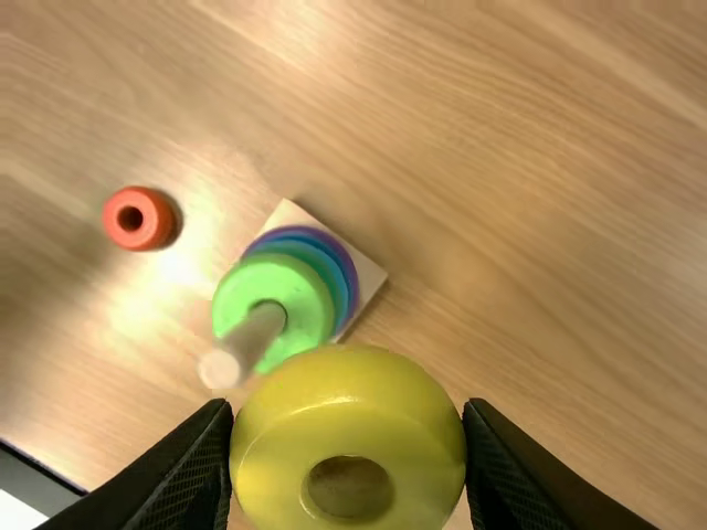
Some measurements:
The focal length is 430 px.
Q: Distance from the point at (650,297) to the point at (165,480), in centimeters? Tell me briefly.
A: ~33.4 cm
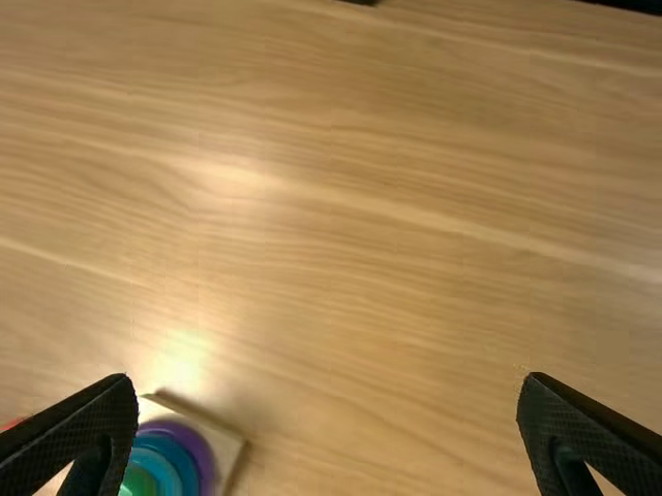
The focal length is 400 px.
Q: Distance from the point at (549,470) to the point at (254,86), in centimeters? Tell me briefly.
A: ~35.6 cm
